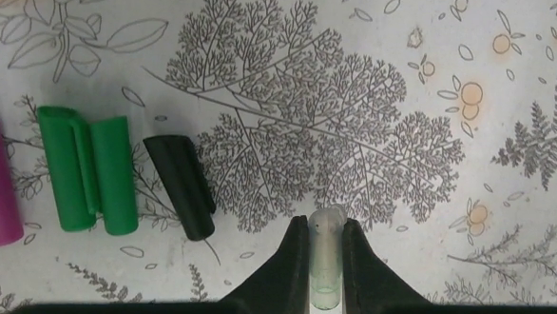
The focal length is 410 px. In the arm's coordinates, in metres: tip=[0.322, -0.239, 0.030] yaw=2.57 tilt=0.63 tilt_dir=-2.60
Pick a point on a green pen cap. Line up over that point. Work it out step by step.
Green pen cap: pixel (108, 129)
Where the gripper would land: (313, 203)
Offset right in the image ≈ -0.071 m
Offset up in the image ≈ 0.036 m
Image right, in the arm's axes = (cos(yaw), sin(yaw)) = (cos(2.57), sin(2.57)) = (-0.841, 0.541)
Image up, in the arm's axes = (-sin(yaw), cos(yaw)) = (-0.541, -0.841)
Move = offset right × image right + offset up × image up = -0.071 × (-0.841, 0.541) + 0.036 × (-0.541, -0.841) = (0.040, -0.069) m
New position = tip + move = (0.322, -0.239) + (0.040, -0.069) = (0.362, -0.308) m
Length of the move = √(0.040² + (-0.069)²) = 0.080 m
Lined up before moving (within 0.02 m)? 0.080 ≥ 0.02, so no
